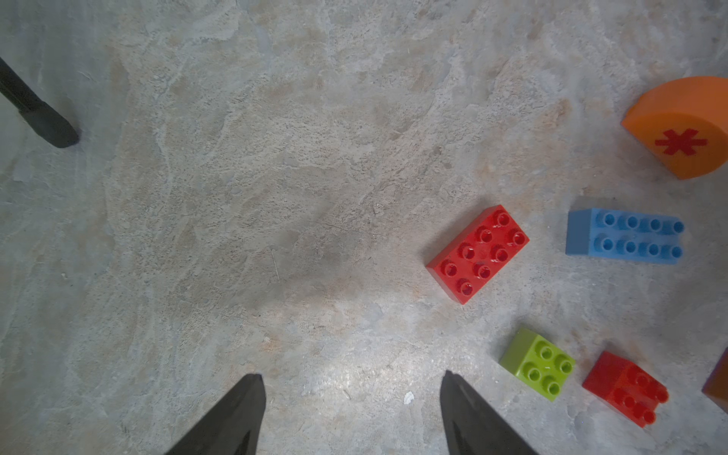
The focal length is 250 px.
The side-to-side move that centers the gripper on the lime green brick is 123 mm to the right.
Looking through the camera, the lime green brick is about 173 mm away.
